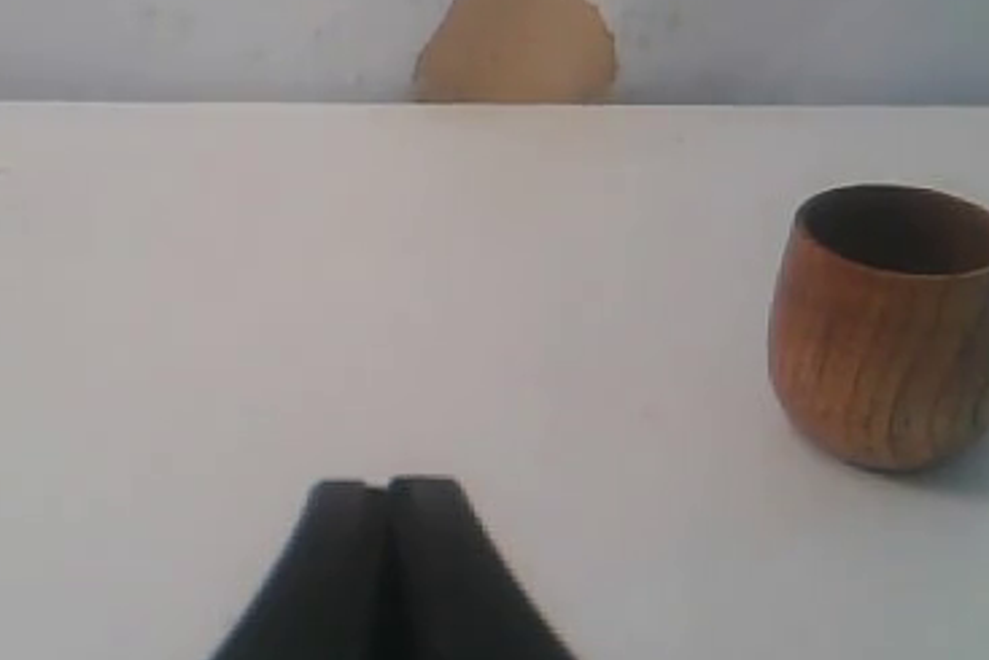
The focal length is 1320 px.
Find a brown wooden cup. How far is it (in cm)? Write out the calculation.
Location: (893, 324)
Edges: (885, 472), (900, 187)
Size in pixels = √((900 - 885)² + (472 - 187)²) = 285 px
Actual size ≈ 8.2 cm
Depth = focal length · actual size / size in pixels = 1320 · 8.2 / 285 = 38.0 cm
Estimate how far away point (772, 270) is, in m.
0.49
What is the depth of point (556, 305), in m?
0.47
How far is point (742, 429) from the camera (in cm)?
40.2
